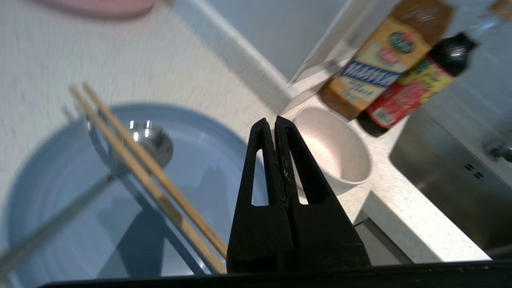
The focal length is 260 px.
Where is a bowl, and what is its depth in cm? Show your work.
Position in the image: (337, 146)
Opposite edges: (314, 107), (358, 184)
Size in pixels = √((358 − 314)² + (184 − 107)²) = 89 px
Physical size ≈ 11.0 cm
Distance = focal length × physical size ÷ size in pixels = 260 × 11.0 ÷ 89 = 32.1 cm
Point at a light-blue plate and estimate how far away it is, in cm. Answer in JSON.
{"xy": [120, 242], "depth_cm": 19.3}
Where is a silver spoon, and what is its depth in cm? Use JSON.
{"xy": [150, 136], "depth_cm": 24.6}
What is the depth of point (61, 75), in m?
0.260
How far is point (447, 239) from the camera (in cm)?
40.0
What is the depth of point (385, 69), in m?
0.376
